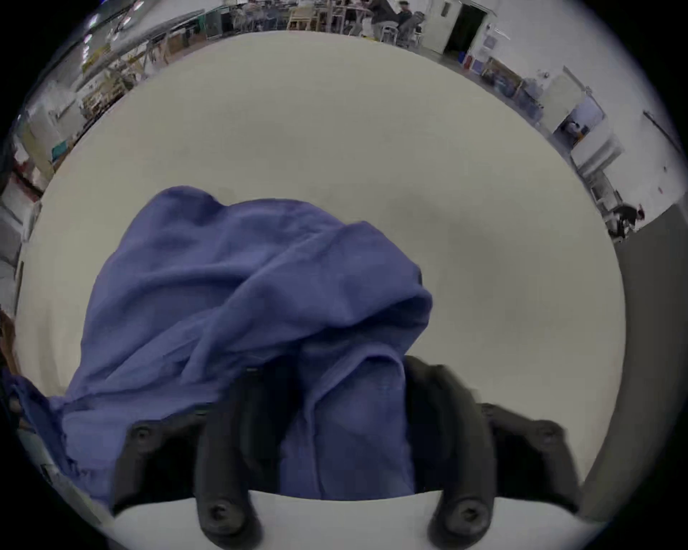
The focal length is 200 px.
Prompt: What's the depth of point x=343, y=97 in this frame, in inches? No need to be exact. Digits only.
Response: 7

